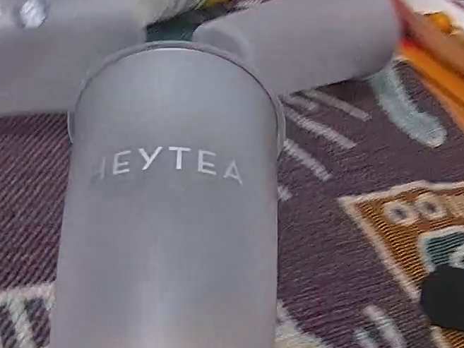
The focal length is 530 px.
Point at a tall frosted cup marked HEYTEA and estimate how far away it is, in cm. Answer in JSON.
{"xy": [163, 319], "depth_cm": 11.2}
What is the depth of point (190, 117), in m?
0.135
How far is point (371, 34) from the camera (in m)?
0.335
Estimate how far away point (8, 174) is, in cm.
24.6
